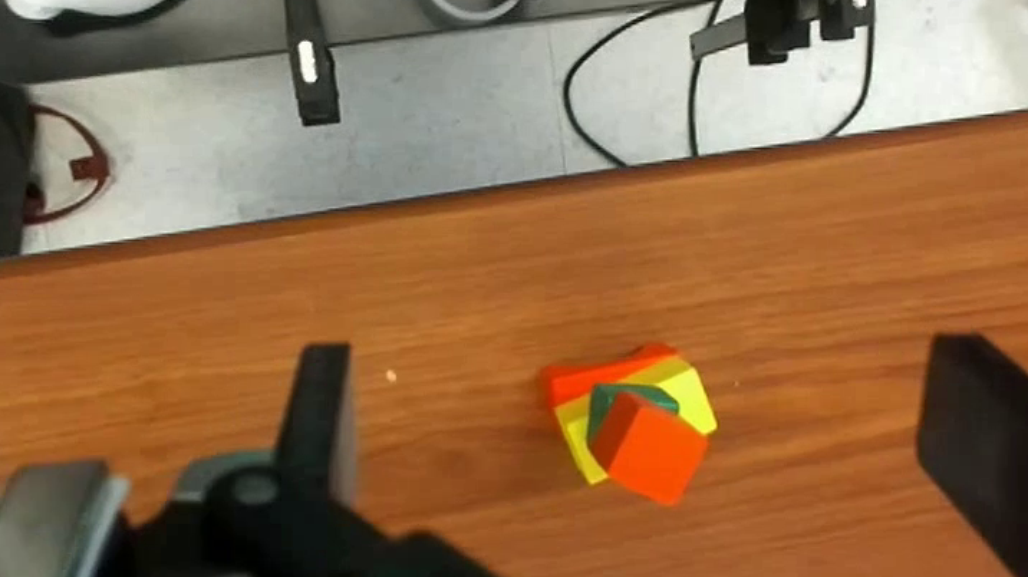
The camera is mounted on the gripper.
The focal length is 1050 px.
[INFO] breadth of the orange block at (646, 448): 45 mm
